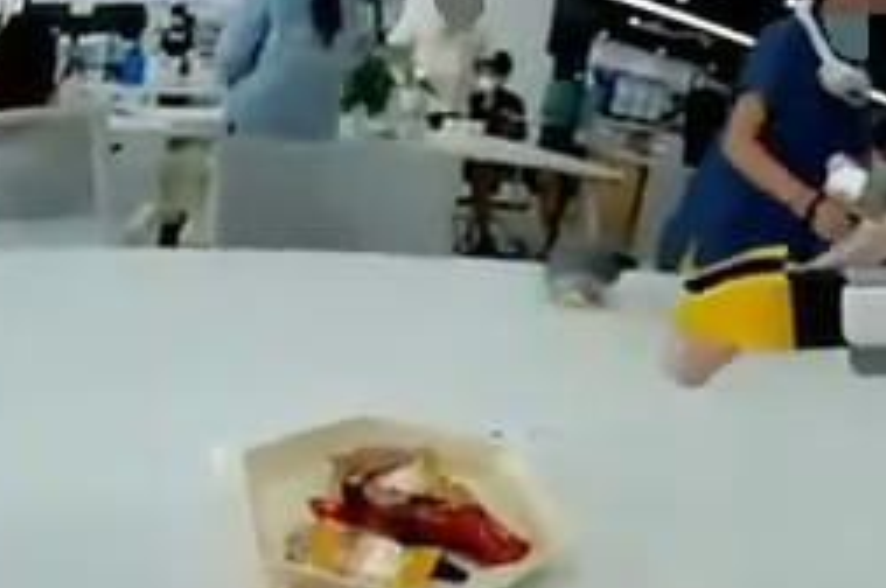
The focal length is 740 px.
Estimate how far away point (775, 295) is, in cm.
25.7
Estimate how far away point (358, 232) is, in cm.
123.2
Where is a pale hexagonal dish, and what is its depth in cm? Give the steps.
Pixel: (285, 470)
Endpoints: (247, 492), (560, 555)
Size in pixels = sqrt((560 - 247)^2 + (555 - 492)^2) = 319 px
Real size ≈ 20.5 cm
Distance from the camera = focal length * real size / size in pixels = 740 * 20.5 / 319 = 47.6 cm
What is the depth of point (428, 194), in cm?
131.0
